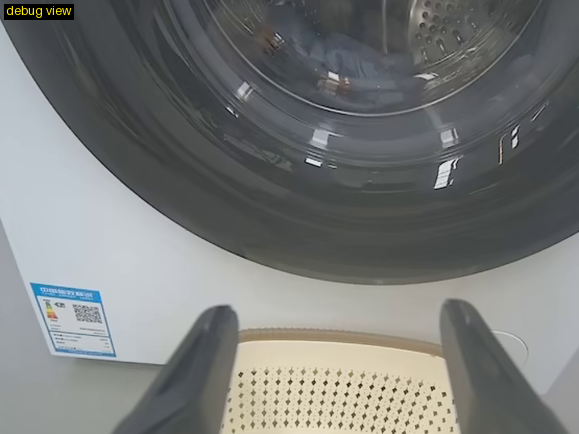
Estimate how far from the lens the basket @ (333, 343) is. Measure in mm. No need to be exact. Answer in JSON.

{"estimate_mm": 479}

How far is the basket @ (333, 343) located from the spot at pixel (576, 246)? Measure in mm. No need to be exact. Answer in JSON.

{"estimate_mm": 241}

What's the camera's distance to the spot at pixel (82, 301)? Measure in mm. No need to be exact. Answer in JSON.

{"estimate_mm": 515}

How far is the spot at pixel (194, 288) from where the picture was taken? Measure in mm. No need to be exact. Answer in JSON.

{"estimate_mm": 492}

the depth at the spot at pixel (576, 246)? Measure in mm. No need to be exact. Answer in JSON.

{"estimate_mm": 427}

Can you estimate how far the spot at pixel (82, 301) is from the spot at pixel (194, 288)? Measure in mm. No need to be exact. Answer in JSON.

{"estimate_mm": 114}

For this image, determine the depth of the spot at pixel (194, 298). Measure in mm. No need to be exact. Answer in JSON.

{"estimate_mm": 499}

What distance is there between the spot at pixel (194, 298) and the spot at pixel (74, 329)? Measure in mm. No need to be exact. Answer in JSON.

{"estimate_mm": 140}

